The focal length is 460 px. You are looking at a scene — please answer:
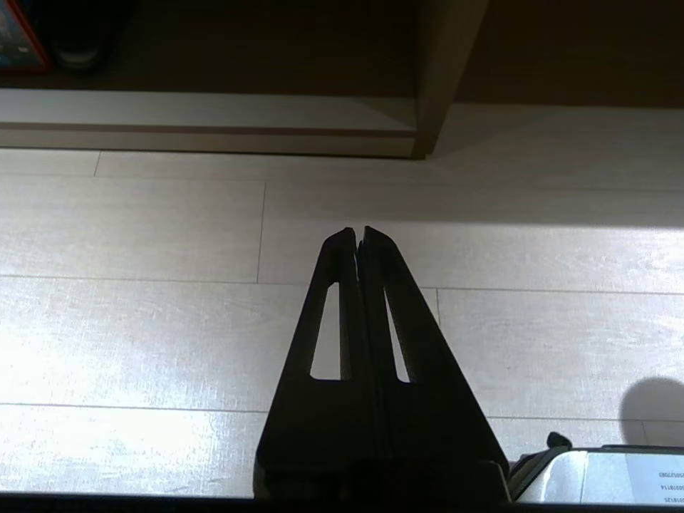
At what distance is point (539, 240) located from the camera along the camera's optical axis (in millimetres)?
796

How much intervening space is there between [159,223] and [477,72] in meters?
0.676

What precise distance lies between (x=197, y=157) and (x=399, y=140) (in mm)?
360

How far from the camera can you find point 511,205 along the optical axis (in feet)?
2.695

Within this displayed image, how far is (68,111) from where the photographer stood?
2.500 feet

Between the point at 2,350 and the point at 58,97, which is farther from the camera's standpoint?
the point at 58,97

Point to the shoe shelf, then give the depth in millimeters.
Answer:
(181, 113), 771 millimeters

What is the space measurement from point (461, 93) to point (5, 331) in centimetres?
89.3

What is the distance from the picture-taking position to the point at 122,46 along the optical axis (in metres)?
0.825

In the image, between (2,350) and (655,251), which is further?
(655,251)

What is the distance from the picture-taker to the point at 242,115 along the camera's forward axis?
77.6 cm

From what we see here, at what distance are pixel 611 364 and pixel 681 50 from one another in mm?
710

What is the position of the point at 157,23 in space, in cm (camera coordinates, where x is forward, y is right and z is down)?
(85.4, -34.6, -43.8)

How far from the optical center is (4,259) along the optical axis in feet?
2.384

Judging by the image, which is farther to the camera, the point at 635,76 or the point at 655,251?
the point at 635,76

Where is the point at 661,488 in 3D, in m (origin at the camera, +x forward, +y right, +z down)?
(0.415, 0.278, 0.203)

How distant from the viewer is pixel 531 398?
687 mm

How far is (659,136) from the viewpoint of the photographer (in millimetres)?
899
